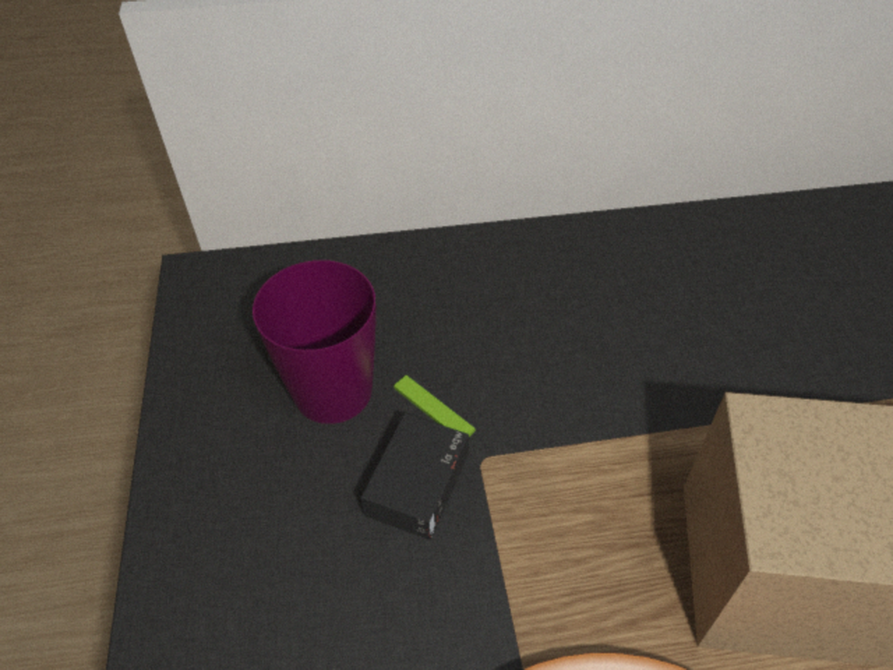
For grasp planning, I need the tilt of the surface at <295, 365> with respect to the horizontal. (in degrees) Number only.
85

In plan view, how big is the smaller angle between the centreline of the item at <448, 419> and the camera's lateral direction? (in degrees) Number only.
43

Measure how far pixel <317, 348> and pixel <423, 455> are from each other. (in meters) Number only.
0.129

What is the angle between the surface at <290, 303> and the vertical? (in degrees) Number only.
6

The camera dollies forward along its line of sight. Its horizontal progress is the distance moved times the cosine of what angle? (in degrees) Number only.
50

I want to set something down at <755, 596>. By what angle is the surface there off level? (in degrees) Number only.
90

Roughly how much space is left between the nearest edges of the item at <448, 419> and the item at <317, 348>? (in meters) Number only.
0.016

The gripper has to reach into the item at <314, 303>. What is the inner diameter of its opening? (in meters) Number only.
0.077

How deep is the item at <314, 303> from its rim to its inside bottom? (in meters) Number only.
0.094

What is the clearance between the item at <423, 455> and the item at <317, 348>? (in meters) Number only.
0.034

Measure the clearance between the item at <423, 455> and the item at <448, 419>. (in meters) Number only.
0.007

